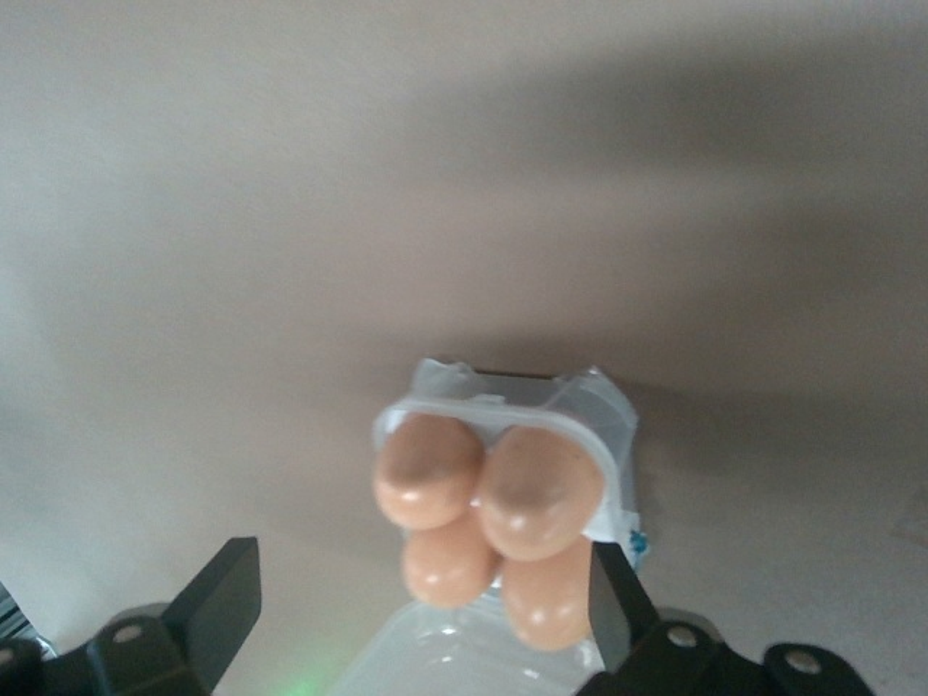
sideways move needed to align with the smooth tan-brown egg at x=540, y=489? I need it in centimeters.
About 3.5 cm right, I think.

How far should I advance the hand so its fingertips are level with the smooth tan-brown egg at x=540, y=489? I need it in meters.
About 0.020 m along the axis.

